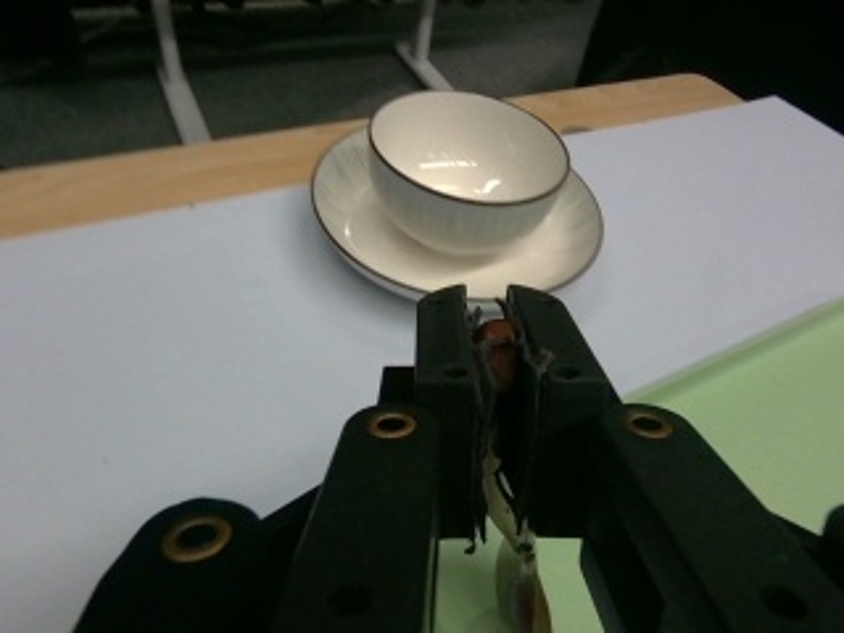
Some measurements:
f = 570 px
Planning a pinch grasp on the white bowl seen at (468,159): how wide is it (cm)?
Approx. 11 cm
